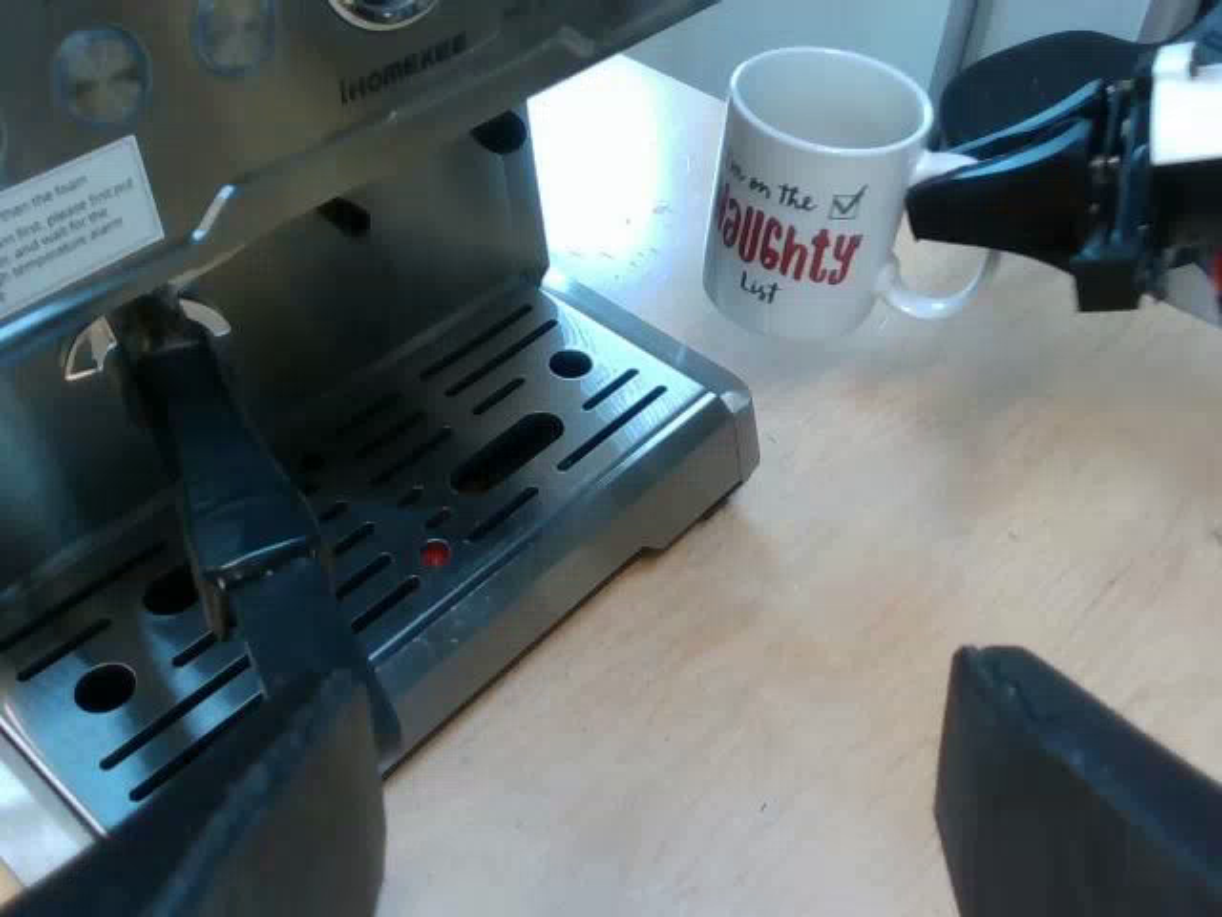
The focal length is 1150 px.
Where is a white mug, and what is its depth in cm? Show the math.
Position in the image: (825, 153)
Edges: (850, 52), (850, 329)
Span in pixels = 329 - 52 = 277 px
True span: about 11.4 cm
Distance from the camera = focal length * true span / span in pixels = 1150 * 11.4 / 277 = 47.3 cm
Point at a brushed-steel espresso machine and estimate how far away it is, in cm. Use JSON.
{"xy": [319, 438], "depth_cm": 45.9}
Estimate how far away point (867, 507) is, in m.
0.525
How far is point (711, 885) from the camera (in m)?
0.399
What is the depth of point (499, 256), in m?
0.512
